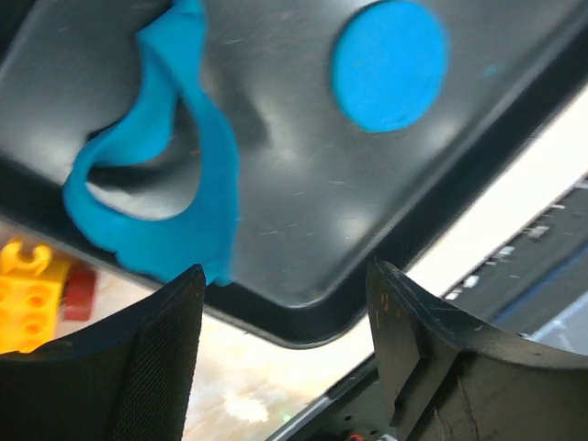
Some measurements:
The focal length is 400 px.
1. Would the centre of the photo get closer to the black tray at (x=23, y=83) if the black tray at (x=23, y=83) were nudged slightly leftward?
no
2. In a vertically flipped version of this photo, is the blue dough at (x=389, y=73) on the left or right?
right
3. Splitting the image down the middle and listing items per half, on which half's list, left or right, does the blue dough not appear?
left
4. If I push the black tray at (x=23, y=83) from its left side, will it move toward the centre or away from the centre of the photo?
toward the centre
